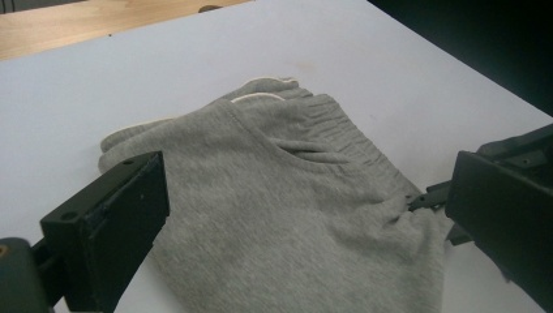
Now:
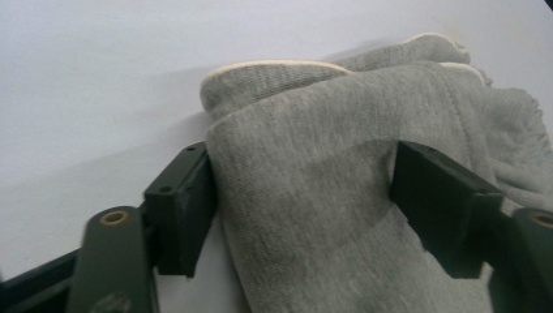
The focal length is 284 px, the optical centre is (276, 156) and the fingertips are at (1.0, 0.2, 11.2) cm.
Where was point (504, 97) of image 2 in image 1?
[282, 104]
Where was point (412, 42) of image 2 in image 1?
[241, 87]
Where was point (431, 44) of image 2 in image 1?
[253, 86]
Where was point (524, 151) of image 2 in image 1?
[314, 131]
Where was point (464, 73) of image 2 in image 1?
[259, 98]
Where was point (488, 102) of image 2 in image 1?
[272, 110]
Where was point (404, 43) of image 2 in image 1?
[236, 90]
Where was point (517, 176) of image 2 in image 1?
[304, 146]
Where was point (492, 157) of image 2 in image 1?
[290, 138]
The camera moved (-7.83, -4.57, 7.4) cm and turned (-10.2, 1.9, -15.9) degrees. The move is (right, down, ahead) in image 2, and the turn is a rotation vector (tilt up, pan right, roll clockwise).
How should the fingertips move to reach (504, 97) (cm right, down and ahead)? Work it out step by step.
Same point in image 1: (282, 104)
Lens distortion: small
With the camera's turn undone = (282, 104) rotated by (10.2, -1.9, 15.9) degrees = (295, 53)
Shift in x = 295 - 504 = -209 px
Pixels from centre = 295 - 276 = 19 px
Depth = (focal length * move right - pixels from centre * move ahead) / shift = (284 * (-7.83) - 19 * 7.4) / (-209) = (-2223.72 - 140.6) / (-209) = -2364.32 / (-209) = 11.3 cm
Right of the camera = (x - centre x) * depth / focal length = (504 - 276) * 11.3 / 284 = 9.1 cm
Down from the camera = (y - centre y) * depth / focal length = (97 - 156) * 11.3 / 284 = -2.3 cm
Offset = (right, down, depth) - fingertips = (9.1, -2.3, 11.3) - (1.0, 0.2, 11.2) = (8.1, -2.5, 0.1) cm
Would the fingertips close on that exact spot? no
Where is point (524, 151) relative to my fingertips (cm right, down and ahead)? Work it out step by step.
Same point in image 1: (314, 131)
Lens distortion: small
With the camera's turn undone = (314, 131) rotated by (10.2, -1.9, 15.9) degrees = (318, 90)
Shift in x = 318 - 524 = -206 px
Pixels from centre = 318 - 276 = 42 px
Depth = (focal length * move right - pixels from centre * move ahead) / shift = (284 * (-7.83) - 42 * 7.4) / (-206) = (-2223.72 - 310.8) / (-206) = -2534.52 / (-206) = 12.3 cm
Right of the camera ≈ 10.9 cm
Down from the camera ≈ -0.2 cm
Offset = (right, down, depth) - fingertips = (10.9, -0.2, 12.3) - (1.0, 0.2, 11.2) = (9.9, -0.4, 1.1) cm
Would the fingertips close on that exact spot? no
